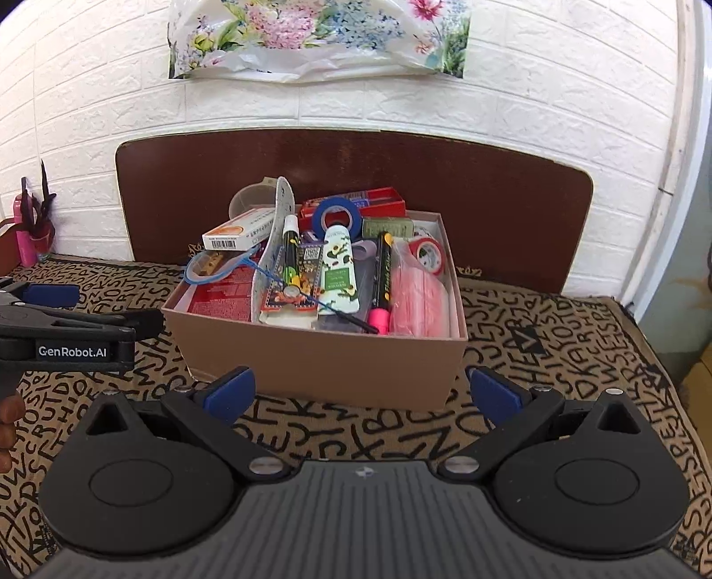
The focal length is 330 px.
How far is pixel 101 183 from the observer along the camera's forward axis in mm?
509

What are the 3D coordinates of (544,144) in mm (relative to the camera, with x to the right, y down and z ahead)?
(297, -238, 454)

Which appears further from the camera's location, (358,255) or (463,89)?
(463,89)

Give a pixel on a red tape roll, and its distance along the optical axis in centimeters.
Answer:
(430, 254), 38.5 centimeters

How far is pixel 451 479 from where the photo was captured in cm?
5.3

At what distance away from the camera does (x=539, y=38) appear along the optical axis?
35.6cm

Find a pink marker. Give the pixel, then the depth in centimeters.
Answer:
[383,286], 32.7 centimeters

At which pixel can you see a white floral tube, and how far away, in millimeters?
(341,267), 318 millimeters

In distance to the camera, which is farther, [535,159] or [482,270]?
[482,270]

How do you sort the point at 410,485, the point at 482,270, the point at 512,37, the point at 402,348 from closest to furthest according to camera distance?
1. the point at 410,485
2. the point at 402,348
3. the point at 512,37
4. the point at 482,270

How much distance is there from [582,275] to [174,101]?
843 millimetres

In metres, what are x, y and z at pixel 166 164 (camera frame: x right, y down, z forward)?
(-0.349, -0.219, 0.480)

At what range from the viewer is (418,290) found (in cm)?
32.3

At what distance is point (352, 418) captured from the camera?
13.31 inches

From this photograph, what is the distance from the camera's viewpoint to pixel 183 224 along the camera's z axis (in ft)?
1.78

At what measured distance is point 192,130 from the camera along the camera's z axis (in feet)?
1.53

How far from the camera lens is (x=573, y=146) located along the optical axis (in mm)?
448

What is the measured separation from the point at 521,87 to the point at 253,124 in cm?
42.9

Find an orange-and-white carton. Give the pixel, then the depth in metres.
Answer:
(239, 234), 0.341 metres

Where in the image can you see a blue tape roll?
[337, 218]

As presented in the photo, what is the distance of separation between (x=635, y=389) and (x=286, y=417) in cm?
47.9

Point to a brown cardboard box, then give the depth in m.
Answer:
(319,360), 0.306 m

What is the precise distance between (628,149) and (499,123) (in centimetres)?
27.8
